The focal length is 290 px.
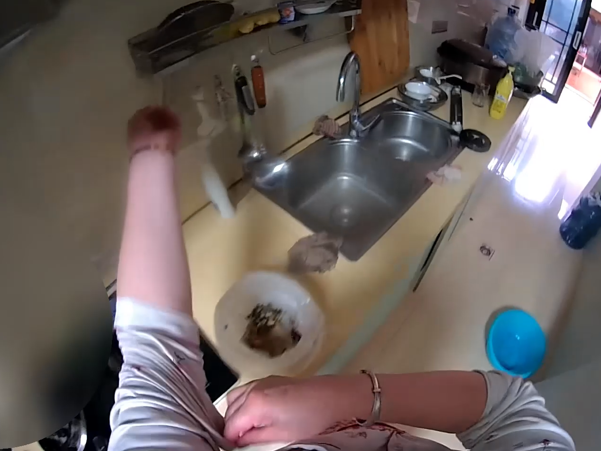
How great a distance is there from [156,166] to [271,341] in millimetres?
393

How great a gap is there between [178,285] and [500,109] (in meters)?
1.336

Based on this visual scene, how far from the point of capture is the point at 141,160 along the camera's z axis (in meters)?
0.307

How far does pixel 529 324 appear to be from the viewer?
3.570ft

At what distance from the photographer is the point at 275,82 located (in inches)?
33.03

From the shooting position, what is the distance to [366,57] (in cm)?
91.7

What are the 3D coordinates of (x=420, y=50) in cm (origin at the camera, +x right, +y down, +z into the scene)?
(74.5, -116.2, 155.3)

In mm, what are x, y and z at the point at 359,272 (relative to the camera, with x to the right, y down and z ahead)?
(141, 114, 689)

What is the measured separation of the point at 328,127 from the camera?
1038 mm

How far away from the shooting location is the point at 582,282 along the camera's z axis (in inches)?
43.84

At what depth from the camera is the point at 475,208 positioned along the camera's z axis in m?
1.751

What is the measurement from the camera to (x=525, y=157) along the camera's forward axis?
3.687 m

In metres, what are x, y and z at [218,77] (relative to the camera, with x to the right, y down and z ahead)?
(-0.172, -0.292, 0.518)

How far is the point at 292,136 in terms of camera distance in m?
1.048

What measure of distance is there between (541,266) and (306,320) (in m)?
1.670
